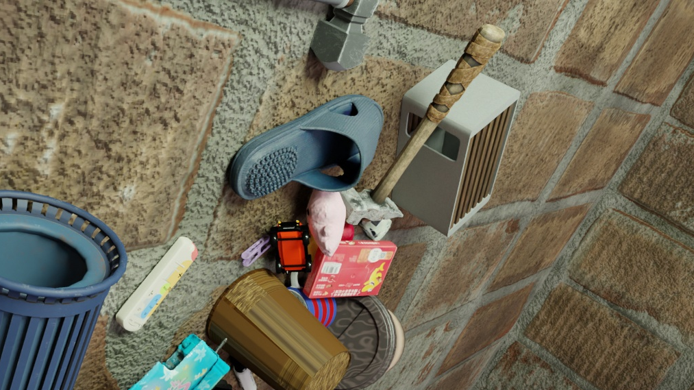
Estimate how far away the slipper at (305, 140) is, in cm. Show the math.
Edge pixels: (232, 188), (383, 116)
Actual size across the line of sight ≈ 20.3 cm
Size in the image = √((383 - 232)² + (188 - 116)²) = 167 px
Focal length ≈ 630 px
Depth = focal length × actual size / size in the image = 630 × 20.3 / 167 = 76.6 cm
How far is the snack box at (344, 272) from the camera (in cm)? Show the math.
Edge pixels: (303, 290), (396, 245)
Actual size across the line of sight ≈ 15.2 cm
Size in the image = √((396 - 303)² + (290 - 245)²) = 103 px
Depth = focal length × actual size / size in the image = 630 × 15.2 / 103 = 93.0 cm
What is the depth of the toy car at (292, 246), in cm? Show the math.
Edge pixels: (289, 221), (289, 272)
Actual size across the line of sight ≈ 7.0 cm
Size in the image = 272 - 221 = 51 px
Depth = focal length × actual size / size in the image = 630 × 7.0 / 51 = 86.5 cm
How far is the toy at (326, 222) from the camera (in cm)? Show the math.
Edge pixels: (332, 191), (326, 255)
Actual size across the line of sight ≈ 8.6 cm
Size in the image = √((332 - 326)² + (255 - 191)²) = 64 px
Depth = focal length × actual size / size in the image = 630 × 8.6 / 64 = 84.7 cm
